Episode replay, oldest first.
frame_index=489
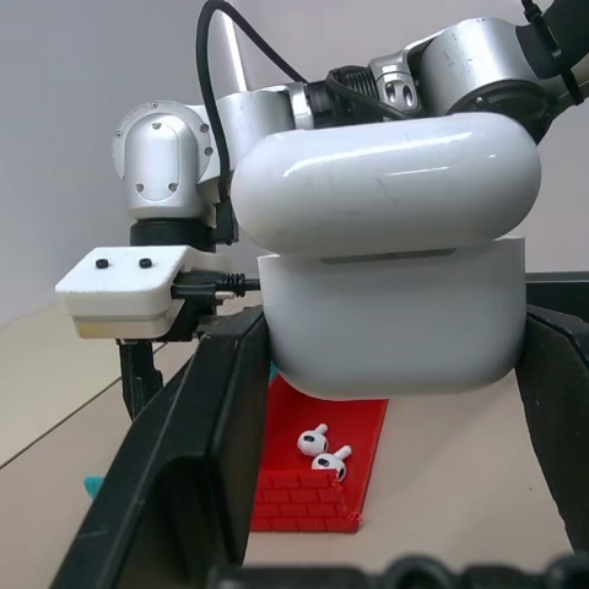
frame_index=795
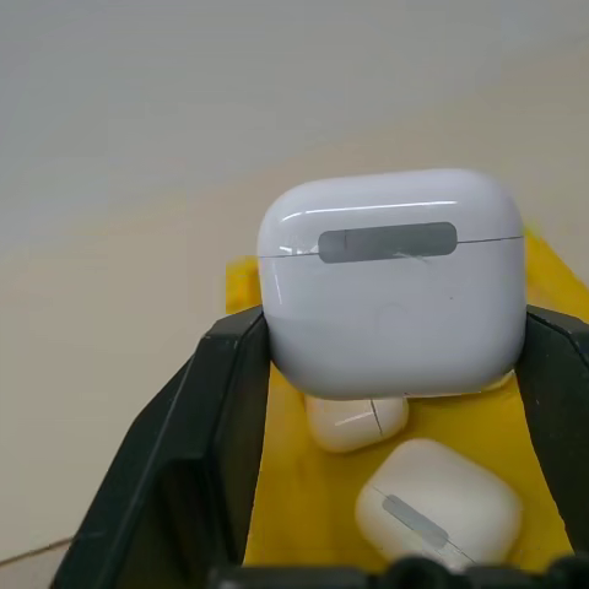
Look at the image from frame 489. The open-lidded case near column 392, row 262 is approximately 0.05 m in width.
